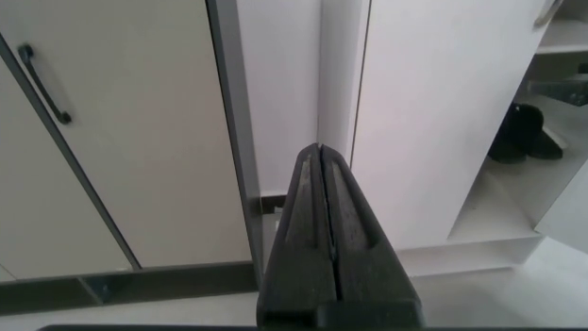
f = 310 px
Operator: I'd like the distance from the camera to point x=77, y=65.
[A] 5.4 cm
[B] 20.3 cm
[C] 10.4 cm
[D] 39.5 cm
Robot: [D] 39.5 cm
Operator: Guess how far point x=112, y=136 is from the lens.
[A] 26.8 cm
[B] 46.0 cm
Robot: [B] 46.0 cm
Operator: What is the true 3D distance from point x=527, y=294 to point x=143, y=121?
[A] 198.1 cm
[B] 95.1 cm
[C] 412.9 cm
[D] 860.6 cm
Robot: [B] 95.1 cm
